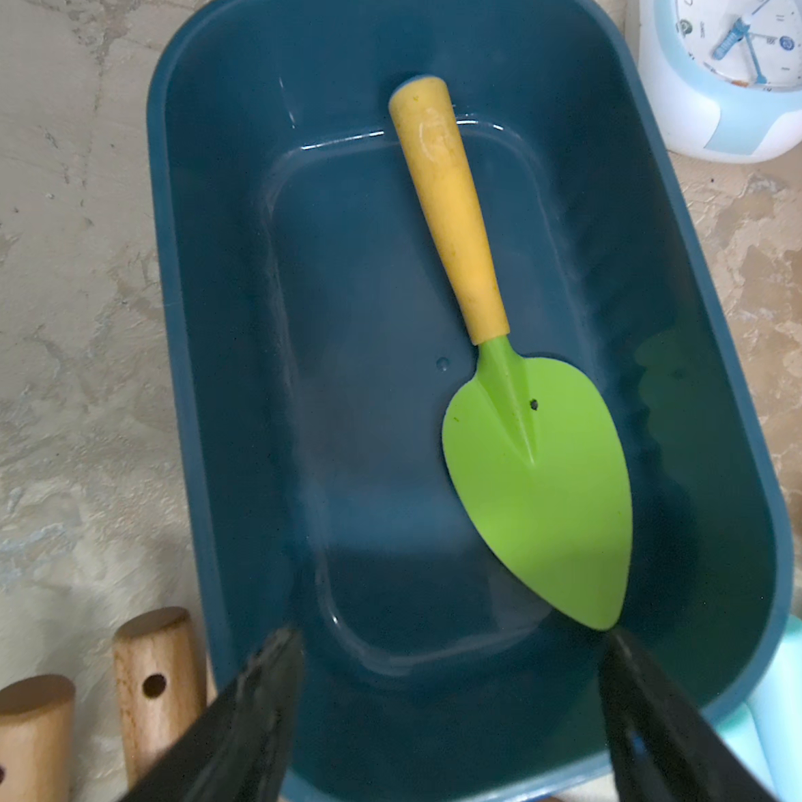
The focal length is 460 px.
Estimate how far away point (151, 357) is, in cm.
19.1
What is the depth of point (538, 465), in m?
0.189
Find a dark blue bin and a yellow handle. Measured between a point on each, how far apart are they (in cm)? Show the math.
Dark blue bin: pixel (321, 353), depth ~ 19.5 cm
Yellow handle: pixel (421, 100), depth ~ 17.6 cm
Offset in the image plane ~ 10.0 cm
Depth offset = 19.5 - 17.6 = 1.9 cm
Total distance = sqrt(offset in the image plane**2 + depth offset**2) = sqrt(10.0**2 + 1.9**2) = 10.2 cm
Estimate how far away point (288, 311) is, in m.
0.197
